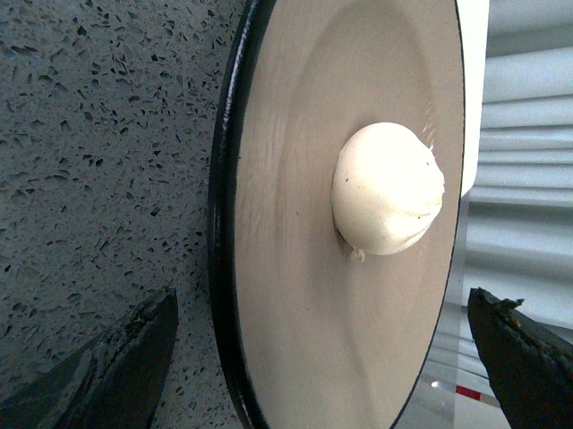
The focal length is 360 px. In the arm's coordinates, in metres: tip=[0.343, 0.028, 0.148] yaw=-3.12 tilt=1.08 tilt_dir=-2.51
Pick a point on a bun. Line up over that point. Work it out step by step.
Bun: at (386, 189)
Where the gripper would land: (199, 281)
Error right in the picture ≈ 0.043 m
Error up in the picture ≈ 0.033 m
Picture right, in the arm's axes = (cos(yaw), sin(yaw)) = (cos(-3.12), sin(-3.12)) = (-1.000, -0.022)
Picture up, in the arm's axes = (-sin(yaw), cos(yaw)) = (0.022, -1.000)
Move = error right × picture right + error up × picture up = 0.043 × (-1.000, -0.022) + 0.033 × (0.022, -1.000) = (-0.042, -0.034) m
Target = tip + move = (0.343, 0.028) + (-0.042, -0.034) = (0.301, -0.006) m
Length of the move = √((-0.042)² + (-0.034)²) = 0.054 m
Lined up already (within 0.02 m)? 0.054 ≥ 0.02, so no
